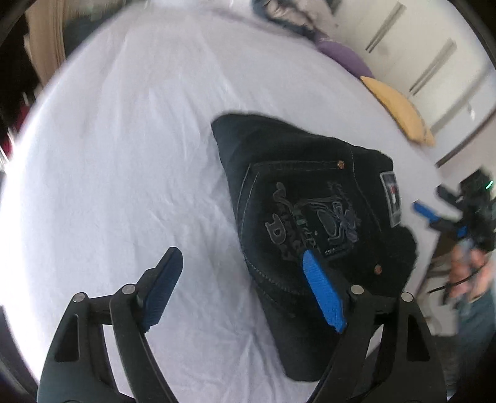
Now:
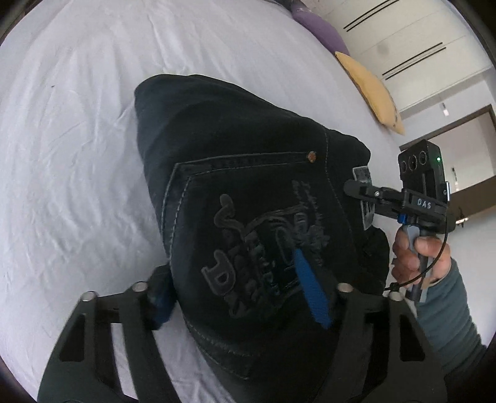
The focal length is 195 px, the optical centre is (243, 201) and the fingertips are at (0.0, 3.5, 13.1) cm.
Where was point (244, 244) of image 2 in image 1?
[292, 215]
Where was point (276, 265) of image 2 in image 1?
[319, 234]
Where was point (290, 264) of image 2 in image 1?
[332, 235]
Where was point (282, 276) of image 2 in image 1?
[322, 244]
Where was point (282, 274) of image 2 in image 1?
[323, 242]
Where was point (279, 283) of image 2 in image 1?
[320, 247]
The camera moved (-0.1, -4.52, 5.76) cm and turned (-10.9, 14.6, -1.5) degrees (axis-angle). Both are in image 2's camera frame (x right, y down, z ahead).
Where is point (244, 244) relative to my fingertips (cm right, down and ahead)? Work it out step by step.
In image 1: (292, 215)
Lens distortion: small
Without the rotation = (292, 215) rotated by (10.9, -14.6, 1.5) degrees = (241, 178)
Parallax in y = 178 - 244 = -66 px
Pixels from centre = 178 - 201 = -23 px
Depth = (focal length * move down - pixels from centre * move ahead) / parallax = (195 * (-4.52) - (-23) * 5.76) / (-66) = (-881.4 - (-132.48)) / (-66) = -748.92 / (-66) = 11.3 cm
Right of the camera = (x - centre x) * depth / focal length = (244 - 243) * 11.3 / 195 = 0.1 cm
Down from the camera = (y - centre y) * depth / focal length = (244 - 201) * 11.3 / 195 = 2.5 cm
Offset = (right, down, depth) - fingertips = (0.1, 2.5, 11.3) - (0.0, 3.5, 13.1) = (0.1, -1.0, -1.8) cm
Between the fingers? maybe
